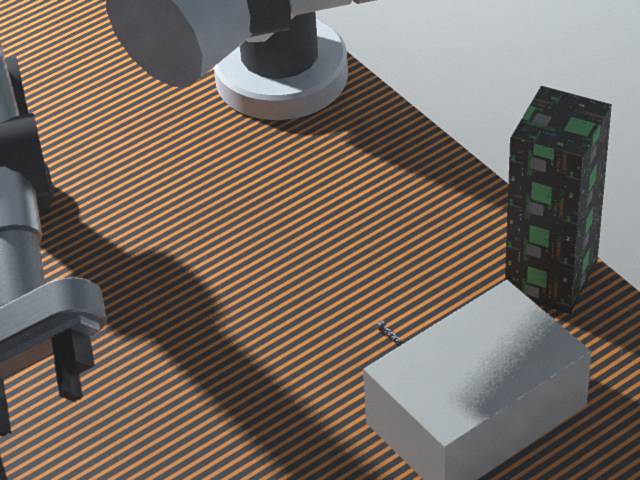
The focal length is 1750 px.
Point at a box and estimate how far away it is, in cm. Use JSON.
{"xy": [477, 386], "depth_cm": 147.5}
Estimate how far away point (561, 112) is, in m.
1.52
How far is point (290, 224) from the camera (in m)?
1.73
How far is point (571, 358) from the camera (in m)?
1.49
